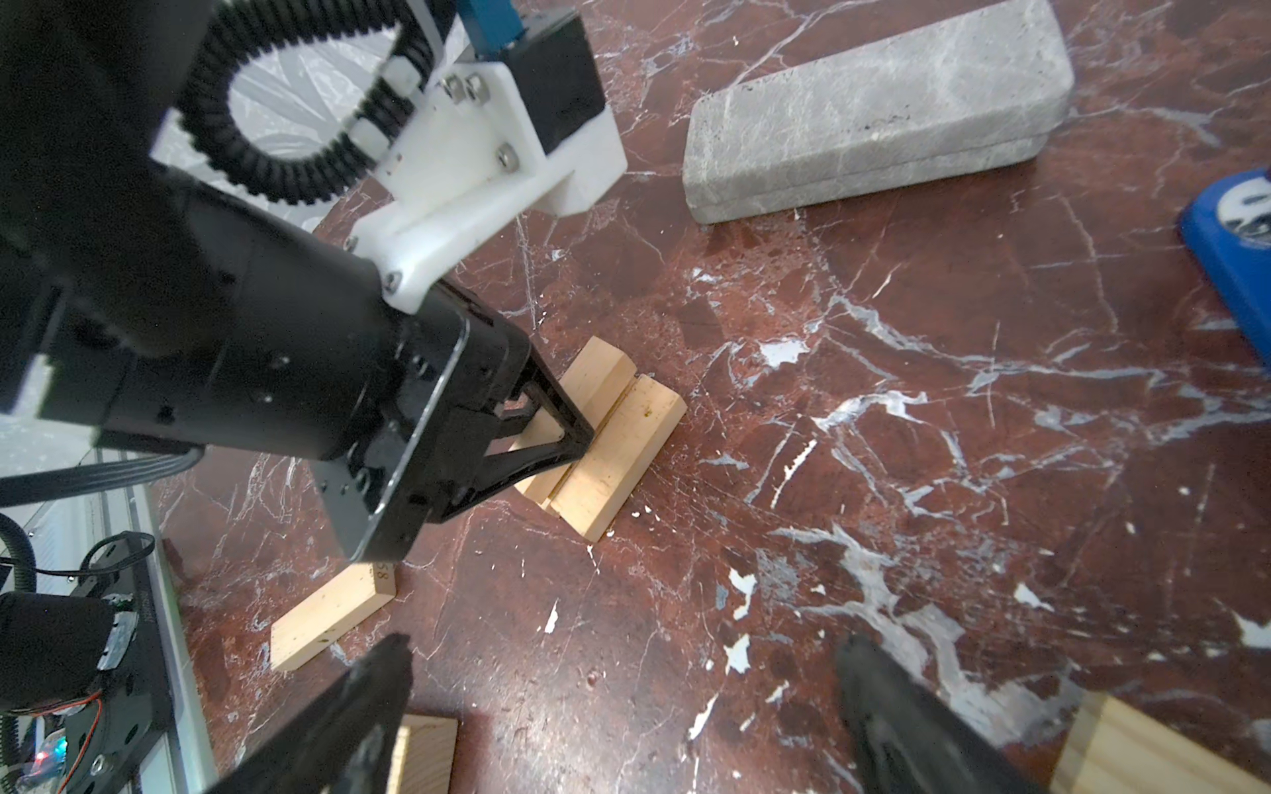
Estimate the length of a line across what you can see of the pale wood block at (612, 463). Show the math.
True span ≈ 7.4 cm
Endpoints: (570, 524), (667, 388)
Span in pixels = √((667 - 570)² + (524 - 388)²) = 167 px
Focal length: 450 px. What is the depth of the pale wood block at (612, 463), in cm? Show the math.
Distance = focal length × true span / span in pixels = 450 × 7.4 / 167 = 19.9 cm
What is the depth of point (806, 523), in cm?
17.8
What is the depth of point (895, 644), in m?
0.151
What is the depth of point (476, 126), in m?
0.130
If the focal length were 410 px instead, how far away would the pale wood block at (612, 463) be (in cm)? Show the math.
Distance = focal length × true span / span in pixels = 410 × 7.4 / 167 = 18.2 cm
